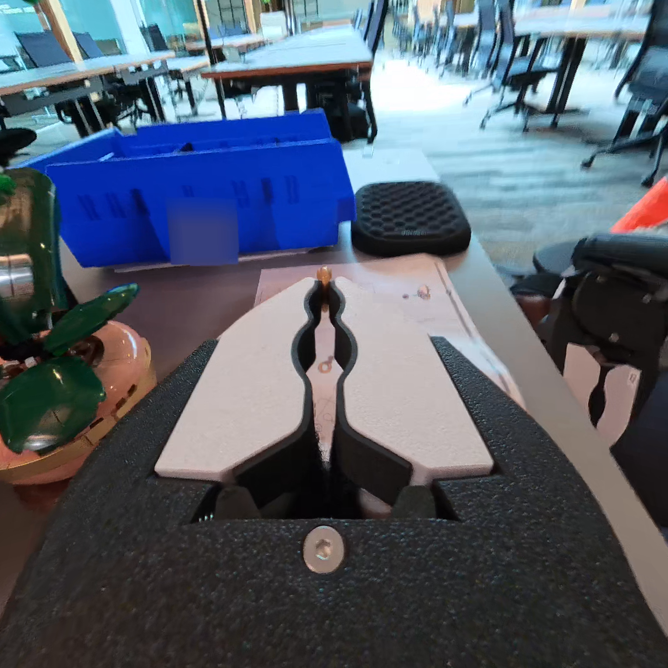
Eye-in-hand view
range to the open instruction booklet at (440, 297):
30.0 cm
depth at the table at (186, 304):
31.4 cm
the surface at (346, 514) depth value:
17.8 cm
